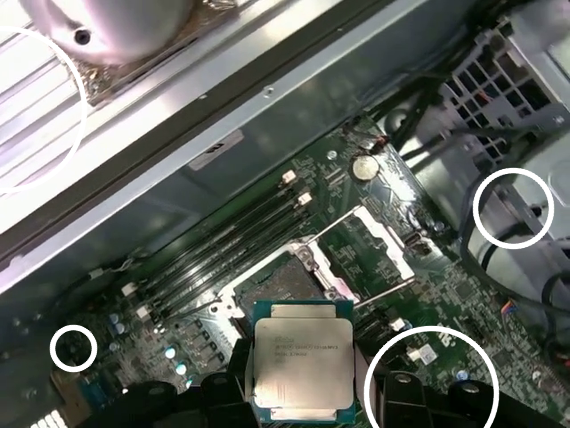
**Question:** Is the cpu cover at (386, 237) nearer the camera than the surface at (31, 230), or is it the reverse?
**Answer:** the surface at (31, 230)

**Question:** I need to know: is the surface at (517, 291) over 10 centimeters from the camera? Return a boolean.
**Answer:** true

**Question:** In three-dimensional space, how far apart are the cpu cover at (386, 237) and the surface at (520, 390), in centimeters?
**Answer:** ~15.4 centimeters

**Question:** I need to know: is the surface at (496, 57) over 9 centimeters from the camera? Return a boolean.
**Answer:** true

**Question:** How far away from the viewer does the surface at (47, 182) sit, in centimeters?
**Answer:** ~31.2 centimeters

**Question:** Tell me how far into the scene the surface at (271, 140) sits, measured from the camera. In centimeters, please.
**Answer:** ~21.6 centimeters

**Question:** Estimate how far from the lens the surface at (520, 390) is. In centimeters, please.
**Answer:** ~26.7 centimeters

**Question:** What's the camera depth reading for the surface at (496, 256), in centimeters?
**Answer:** ~28.7 centimeters

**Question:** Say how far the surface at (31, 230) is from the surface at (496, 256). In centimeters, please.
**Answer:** ~31.2 centimeters

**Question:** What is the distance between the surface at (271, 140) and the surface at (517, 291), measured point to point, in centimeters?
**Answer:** ~23.6 centimeters

